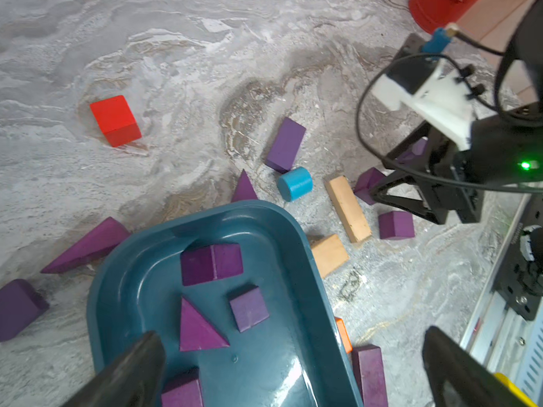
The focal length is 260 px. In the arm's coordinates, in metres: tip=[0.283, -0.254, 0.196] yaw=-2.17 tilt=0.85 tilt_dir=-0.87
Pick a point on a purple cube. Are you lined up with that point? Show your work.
Purple cube: pixel (248, 305)
Going straight down, the gripper lands at: (241, 309)
Error right in the image: about 0.006 m
Error up in the image: about 0.003 m
Image right, in the arm's axes = (cos(yaw), sin(yaw)) = (cos(-2.17), sin(-2.17)) = (-0.564, -0.826)
Image up, in the arm's axes = (-sin(yaw), cos(yaw)) = (0.826, -0.564)
Move = error right * image right + error up * image up = 0.006 * (-0.564, -0.826) + 0.003 * (0.826, -0.564) = (-0.001, -0.007) m
New position = tip + move = (0.283, -0.254) + (-0.001, -0.007) = (0.282, -0.261) m
Length of the move = sqrt((-0.001)^2 + (-0.007)^2) = 0.007 m
Lined up (within 0.02 m)? 0.007 < 0.02, so yes
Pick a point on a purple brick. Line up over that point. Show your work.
Purple brick: pixel (16, 304)
Going straight down, the gripper lands at: (241, 309)
Error right in the image: about -0.169 m
Error up in the image: about 0.006 m
Image right, in the arm's axes = (cos(yaw), sin(yaw)) = (cos(-2.17), sin(-2.17)) = (-0.564, -0.826)
Image up, in the arm's axes = (-sin(yaw), cos(yaw)) = (0.826, -0.564)
Move = error right * image right + error up * image up = -0.169 * (-0.564, -0.826) + 0.006 * (0.826, -0.564) = (0.100, 0.136) m
New position = tip + move = (0.283, -0.254) + (0.100, 0.136) = (0.383, -0.118) m
Length of the move = sqrt(0.100^2 + 0.136^2) = 0.169 m
Already lined up (within 0.02 m)? 0.169 >= 0.02, so no
